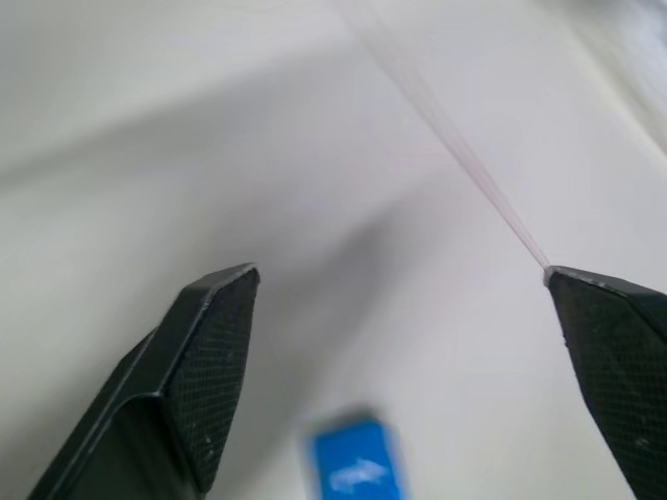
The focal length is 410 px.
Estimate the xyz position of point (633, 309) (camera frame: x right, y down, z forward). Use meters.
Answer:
(0.052, 0.010, 0.070)

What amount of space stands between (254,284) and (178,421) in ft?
0.141

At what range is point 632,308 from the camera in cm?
7.0

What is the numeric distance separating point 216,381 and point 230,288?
0.018 metres

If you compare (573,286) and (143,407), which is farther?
(573,286)

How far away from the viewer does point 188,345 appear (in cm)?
6.3

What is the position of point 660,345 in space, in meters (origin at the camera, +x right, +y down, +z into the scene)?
(0.053, 0.015, 0.064)

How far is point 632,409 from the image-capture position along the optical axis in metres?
0.070

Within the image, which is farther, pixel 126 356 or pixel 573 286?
pixel 573 286

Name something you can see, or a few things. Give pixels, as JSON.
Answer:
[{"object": "blue block", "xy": [354, 470]}]

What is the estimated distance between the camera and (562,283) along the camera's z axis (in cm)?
9.3

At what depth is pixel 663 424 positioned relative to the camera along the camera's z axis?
0.064 meters

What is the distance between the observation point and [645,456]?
6.8cm

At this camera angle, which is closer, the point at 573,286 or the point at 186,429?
the point at 186,429

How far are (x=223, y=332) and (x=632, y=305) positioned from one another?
73 mm

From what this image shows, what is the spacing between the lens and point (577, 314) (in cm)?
8.6

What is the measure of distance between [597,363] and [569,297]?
0.016 m

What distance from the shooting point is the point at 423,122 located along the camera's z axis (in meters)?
0.233
